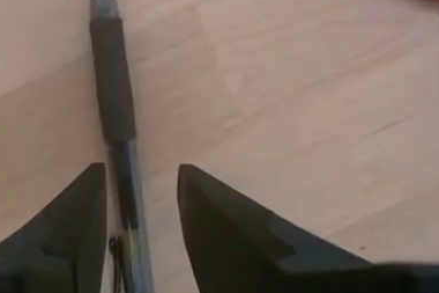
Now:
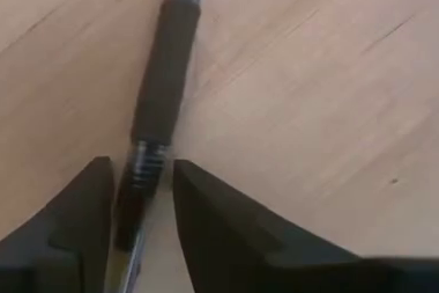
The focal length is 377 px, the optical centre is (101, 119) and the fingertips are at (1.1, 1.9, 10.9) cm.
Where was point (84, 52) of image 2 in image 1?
[136, 81]
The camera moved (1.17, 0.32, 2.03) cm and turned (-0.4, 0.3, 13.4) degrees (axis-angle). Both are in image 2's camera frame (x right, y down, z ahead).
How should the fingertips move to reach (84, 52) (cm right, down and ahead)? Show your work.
Same point in image 1: (136, 81)
Lens distortion: small
Corrected for the turn = (136, 81) rotated by (0.4, -0.3, -13.4) degrees = (124, 72)
Shift in x = 124 - 84 = 40 px
Pixels from centre = 124 - 101 = 23 px
Depth = (focal length * move right - pixels from centre * move ahead) / shift = (377 * 1.17 - 23 * 2.03) / 40 = (441.09 - 46.69) / 40 = 394.4 / 40 = 9.9 cm
Right of the camera = (x - centre x) * depth / focal length = (84 - 101) * 9.9 / 377 = -0.4 cm
Down from the camera = (y - centre y) * depth / focal length = (52 - 119) * 9.9 / 377 = -1.8 cm
From the fingertips = (right, down, depth) - fingertips = (-0.4, -1.8, 9.9) - (1.1, 1.9, 10.9) = (-1.5, -3.7, -1.0) cm
Would closing now pinch that exact spot? no
